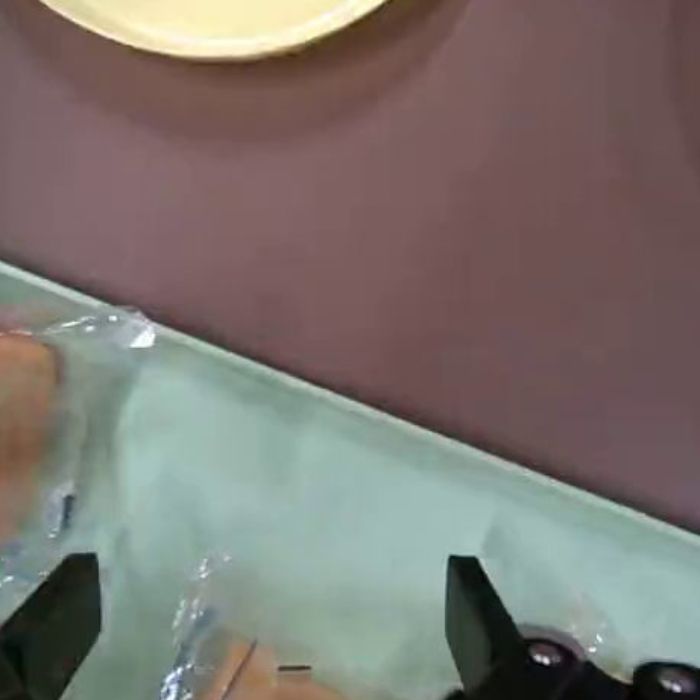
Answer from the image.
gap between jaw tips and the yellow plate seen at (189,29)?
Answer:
17.4 centimetres, roughly.
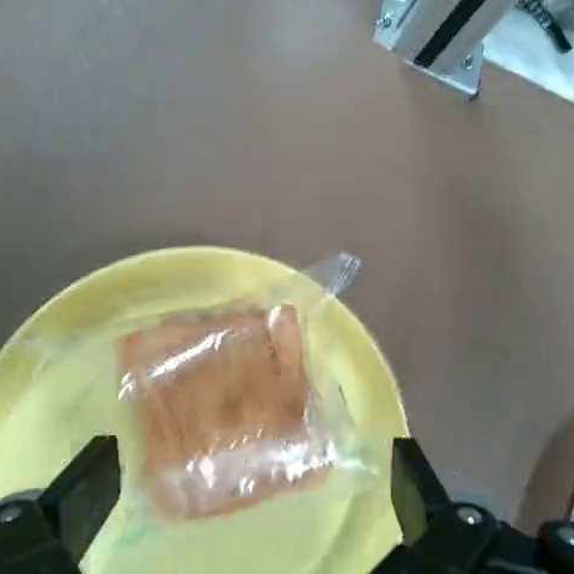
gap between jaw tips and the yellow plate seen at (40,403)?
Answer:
9.8 centimetres, roughly.
